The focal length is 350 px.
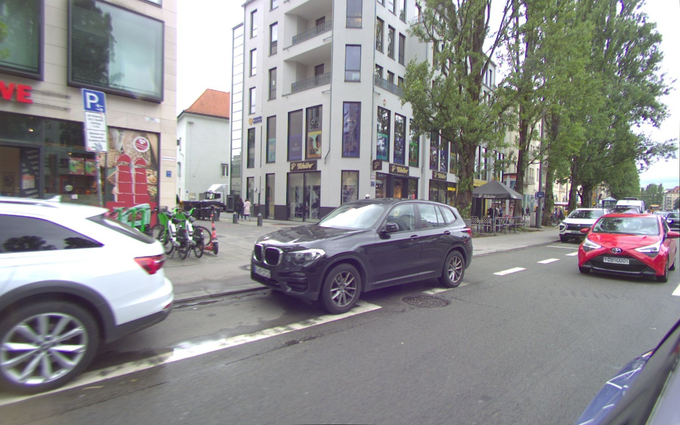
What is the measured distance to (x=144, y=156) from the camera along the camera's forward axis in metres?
14.4

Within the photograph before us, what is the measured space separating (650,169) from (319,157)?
35807mm

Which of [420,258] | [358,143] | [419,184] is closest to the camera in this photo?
[420,258]

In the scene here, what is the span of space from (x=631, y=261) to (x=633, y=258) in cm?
9

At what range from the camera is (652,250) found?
7.49m

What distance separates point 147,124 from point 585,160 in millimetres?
38764

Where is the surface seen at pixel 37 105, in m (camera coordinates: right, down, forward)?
(-10.20, -3.39, 12.01)

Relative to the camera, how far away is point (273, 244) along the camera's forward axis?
517cm

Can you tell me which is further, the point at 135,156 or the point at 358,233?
the point at 135,156

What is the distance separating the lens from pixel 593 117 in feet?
85.2

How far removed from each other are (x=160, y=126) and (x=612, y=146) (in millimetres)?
46795

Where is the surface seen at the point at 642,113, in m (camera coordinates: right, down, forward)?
(32.18, -9.61, 36.85)

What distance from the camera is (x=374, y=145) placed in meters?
23.3

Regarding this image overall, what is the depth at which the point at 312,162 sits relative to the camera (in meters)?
24.0

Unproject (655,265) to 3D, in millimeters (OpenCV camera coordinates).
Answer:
(6675, 1144, 7325)

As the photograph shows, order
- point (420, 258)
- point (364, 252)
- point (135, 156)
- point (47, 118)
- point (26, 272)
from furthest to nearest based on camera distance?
1. point (135, 156)
2. point (47, 118)
3. point (420, 258)
4. point (364, 252)
5. point (26, 272)

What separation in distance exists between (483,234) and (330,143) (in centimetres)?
1063

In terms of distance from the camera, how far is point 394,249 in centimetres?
562

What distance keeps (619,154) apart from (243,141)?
39.6 meters

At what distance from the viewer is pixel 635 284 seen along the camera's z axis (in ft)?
23.5

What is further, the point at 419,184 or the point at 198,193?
the point at 198,193

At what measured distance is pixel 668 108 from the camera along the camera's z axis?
125ft

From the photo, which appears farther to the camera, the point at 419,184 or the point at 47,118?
the point at 419,184
